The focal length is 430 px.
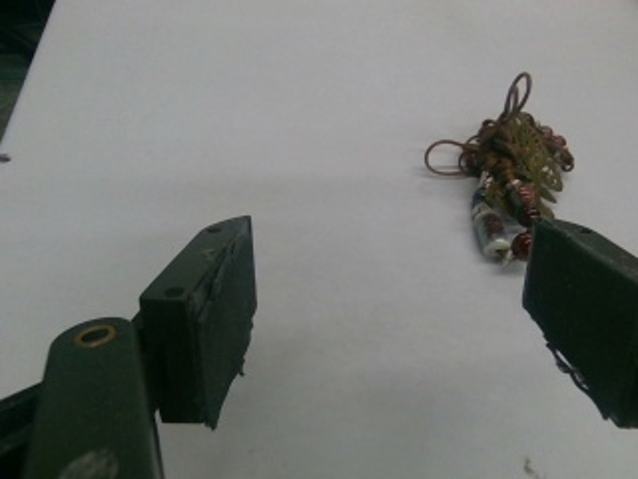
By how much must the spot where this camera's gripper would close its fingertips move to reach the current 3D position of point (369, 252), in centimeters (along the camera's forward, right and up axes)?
(3.9, 0.1, -0.2)

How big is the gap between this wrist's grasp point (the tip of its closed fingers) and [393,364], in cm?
3.9

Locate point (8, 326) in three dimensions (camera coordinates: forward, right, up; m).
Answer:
(0.123, -0.085, -0.024)

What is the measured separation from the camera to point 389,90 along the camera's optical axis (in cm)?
20.2

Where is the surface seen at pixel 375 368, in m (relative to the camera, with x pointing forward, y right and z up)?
(0.126, 0.017, -0.038)

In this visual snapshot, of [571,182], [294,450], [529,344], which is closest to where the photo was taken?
[294,450]

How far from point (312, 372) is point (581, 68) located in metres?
0.23

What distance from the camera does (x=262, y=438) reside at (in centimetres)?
11.3

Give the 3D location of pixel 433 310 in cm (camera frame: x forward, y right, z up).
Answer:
(13.9, 3.8, -2.3)

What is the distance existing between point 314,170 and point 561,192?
10.6 cm

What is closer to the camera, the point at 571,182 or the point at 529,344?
the point at 529,344

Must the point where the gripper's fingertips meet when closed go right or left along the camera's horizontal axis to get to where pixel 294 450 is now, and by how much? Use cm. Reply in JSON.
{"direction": "left", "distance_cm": 2.4}

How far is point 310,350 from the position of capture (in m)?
0.13

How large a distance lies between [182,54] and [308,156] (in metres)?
0.08

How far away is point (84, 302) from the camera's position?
0.13 metres

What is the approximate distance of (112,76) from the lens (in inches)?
7.32

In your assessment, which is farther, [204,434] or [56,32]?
[56,32]

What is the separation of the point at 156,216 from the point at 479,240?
11.4 centimetres

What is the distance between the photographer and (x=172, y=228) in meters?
0.15

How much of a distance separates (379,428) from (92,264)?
0.10 m

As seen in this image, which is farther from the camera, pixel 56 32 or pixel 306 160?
pixel 56 32

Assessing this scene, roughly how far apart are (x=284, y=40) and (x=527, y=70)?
0.13 metres

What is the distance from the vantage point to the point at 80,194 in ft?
0.49

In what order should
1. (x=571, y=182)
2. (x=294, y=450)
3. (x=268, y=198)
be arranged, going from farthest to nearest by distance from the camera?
(x=571, y=182), (x=268, y=198), (x=294, y=450)

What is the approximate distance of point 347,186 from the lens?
0.17m

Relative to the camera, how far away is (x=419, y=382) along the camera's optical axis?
125 millimetres

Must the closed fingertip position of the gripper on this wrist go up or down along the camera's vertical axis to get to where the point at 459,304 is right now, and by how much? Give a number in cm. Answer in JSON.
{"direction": "down", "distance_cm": 2.0}
